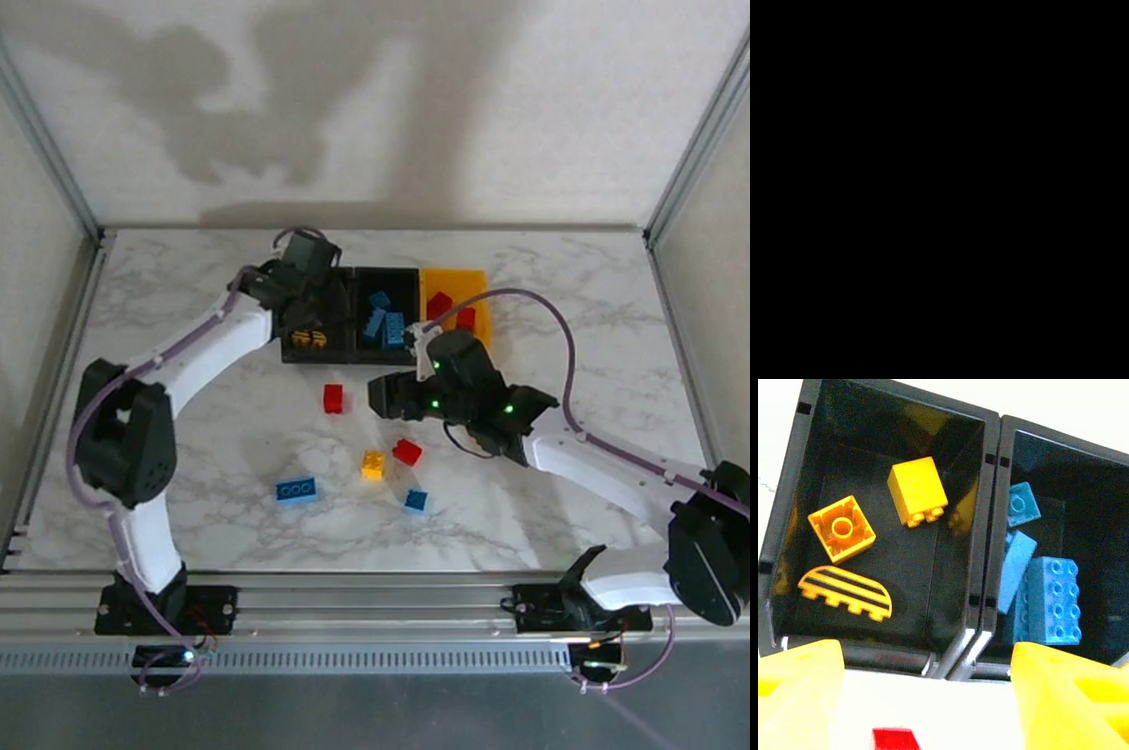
Depth check: is the spot at pixel x=1098, y=391 in front of the orange square brick seen at x=841, y=528 from the camera's point of view? Yes or no? Answer: No.
camera to the yellow block seen at x=918, y=491 distance pls
Give it in inches. Number only. Answer: 9
Please estimate how far the spot at pixel x=890, y=702 lies from the spot at pixel x=785, y=508. Give it in inches. Number only. Answer: 6
In this picture, how far from the camera is the spot at pixel x=1034, y=706? Give it in inches. Number only. Answer: 3
Range to the spot at pixel x=785, y=508? Give it in inches. Number only. Answer: 6
Straight-line distance, the spot at pixel x=1034, y=706 to the orange square brick seen at x=841, y=528? Give it in inches. Number only. Answer: 6
Depth to the spot at pixel x=1079, y=442, please. Give it in inches. Number only. Answer: 8
Along the viewing direction, how far away is the spot at pixel x=890, y=702? Give it in inches. Number only. Answer: 9
